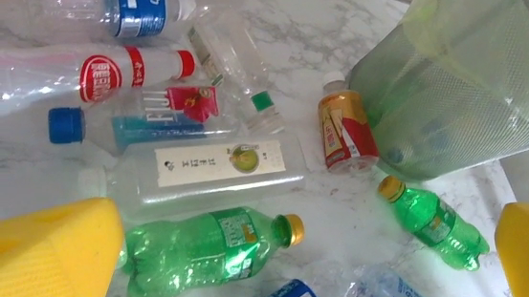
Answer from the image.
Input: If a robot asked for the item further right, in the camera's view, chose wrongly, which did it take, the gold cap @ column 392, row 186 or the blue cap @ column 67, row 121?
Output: the blue cap
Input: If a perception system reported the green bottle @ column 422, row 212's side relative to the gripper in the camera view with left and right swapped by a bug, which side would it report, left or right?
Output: left
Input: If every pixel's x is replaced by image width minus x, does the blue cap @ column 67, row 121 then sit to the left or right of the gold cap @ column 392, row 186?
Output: right
